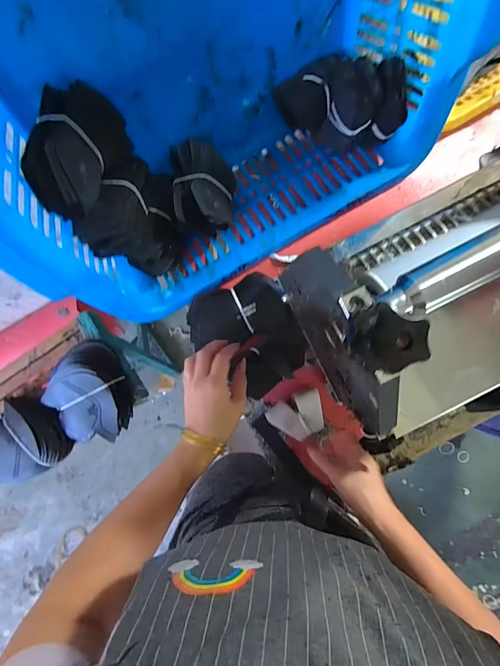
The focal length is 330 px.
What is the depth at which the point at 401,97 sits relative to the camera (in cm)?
43.0

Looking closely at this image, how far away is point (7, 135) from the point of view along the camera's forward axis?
1.123ft

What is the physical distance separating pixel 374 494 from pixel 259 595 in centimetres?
21.2

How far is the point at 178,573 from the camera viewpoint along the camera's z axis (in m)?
0.235

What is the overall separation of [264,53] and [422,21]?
0.187 metres

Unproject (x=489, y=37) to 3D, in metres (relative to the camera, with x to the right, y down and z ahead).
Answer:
(0.246, -0.304, 0.346)

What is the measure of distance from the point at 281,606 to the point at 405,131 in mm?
560

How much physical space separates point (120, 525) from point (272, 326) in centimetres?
31.0

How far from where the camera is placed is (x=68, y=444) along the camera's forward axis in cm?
72.0

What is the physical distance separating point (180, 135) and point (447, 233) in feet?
1.208

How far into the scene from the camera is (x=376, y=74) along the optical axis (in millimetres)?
417

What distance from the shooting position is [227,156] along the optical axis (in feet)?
1.707

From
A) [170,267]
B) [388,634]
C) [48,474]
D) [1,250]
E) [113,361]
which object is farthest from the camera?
[48,474]

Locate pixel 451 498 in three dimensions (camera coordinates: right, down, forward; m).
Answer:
(0.804, 0.659, 1.321)

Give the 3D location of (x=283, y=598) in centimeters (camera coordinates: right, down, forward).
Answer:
(2.1, 16.8, 20.8)

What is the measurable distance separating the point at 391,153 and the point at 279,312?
0.287 meters

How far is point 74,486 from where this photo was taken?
50.54 inches

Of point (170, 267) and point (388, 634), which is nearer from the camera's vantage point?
point (388, 634)

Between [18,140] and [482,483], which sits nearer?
[18,140]

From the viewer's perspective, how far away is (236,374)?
1.388 feet

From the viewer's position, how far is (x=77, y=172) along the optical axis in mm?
342

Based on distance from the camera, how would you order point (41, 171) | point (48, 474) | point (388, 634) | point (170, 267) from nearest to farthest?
point (388, 634) → point (41, 171) → point (170, 267) → point (48, 474)

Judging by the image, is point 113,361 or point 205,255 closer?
point 205,255
